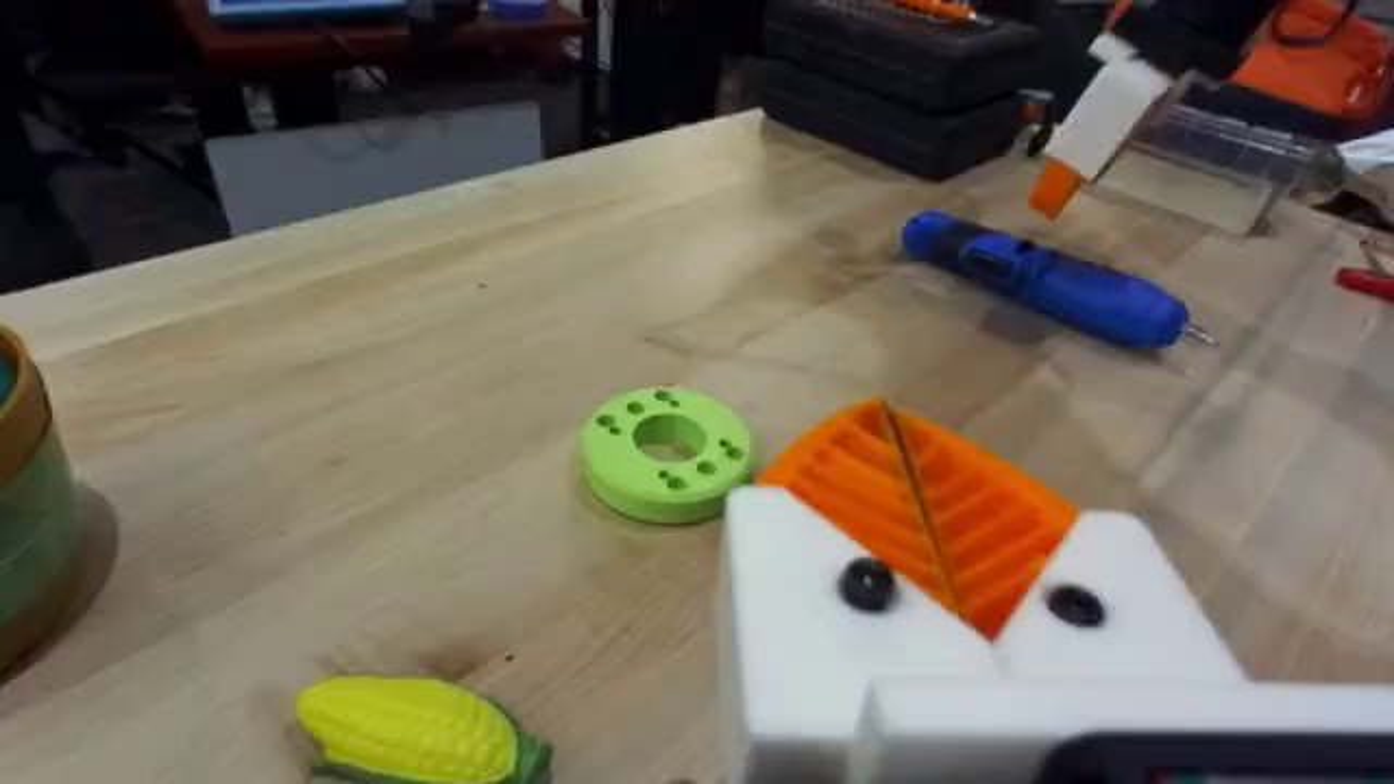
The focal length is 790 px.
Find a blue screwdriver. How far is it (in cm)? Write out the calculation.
Location: (1111, 303)
Endpoints: (902, 235), (1214, 339)
Apparent size = sqrt((1214 - 902)^2 + (339 - 235)^2) = 329 px
True size: about 23.9 cm
Depth = focal length * true size / apparent size = 790 * 23.9 / 329 = 57.4 cm
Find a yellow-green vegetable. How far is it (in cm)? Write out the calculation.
Location: (414, 730)
Endpoints: (308, 730), (519, 730)
Apparent size = 519 - 308 = 211 px
True size: about 7.4 cm
Depth = focal length * true size / apparent size = 790 * 7.4 / 211 = 27.7 cm
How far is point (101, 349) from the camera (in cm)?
45.7
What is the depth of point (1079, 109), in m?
0.47
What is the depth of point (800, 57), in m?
0.81
